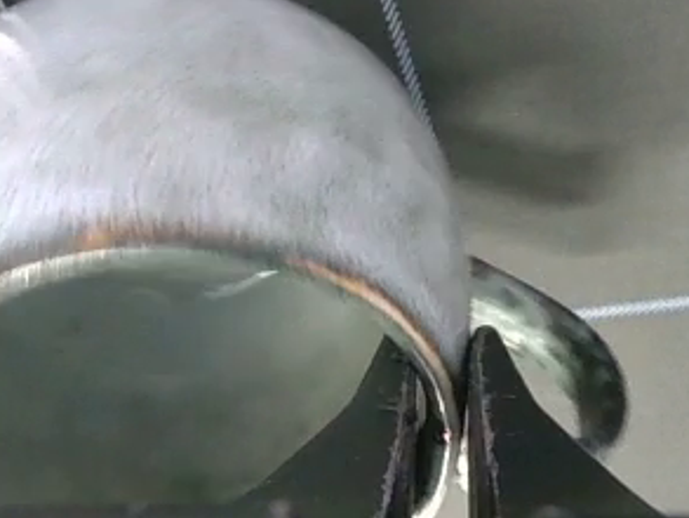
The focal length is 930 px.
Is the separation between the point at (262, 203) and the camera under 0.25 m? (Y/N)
Y
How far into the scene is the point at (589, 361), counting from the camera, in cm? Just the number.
16.7
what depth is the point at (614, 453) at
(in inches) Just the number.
9.8
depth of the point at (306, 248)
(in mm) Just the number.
118
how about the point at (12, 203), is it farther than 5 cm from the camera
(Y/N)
Y
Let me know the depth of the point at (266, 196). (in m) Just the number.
0.120
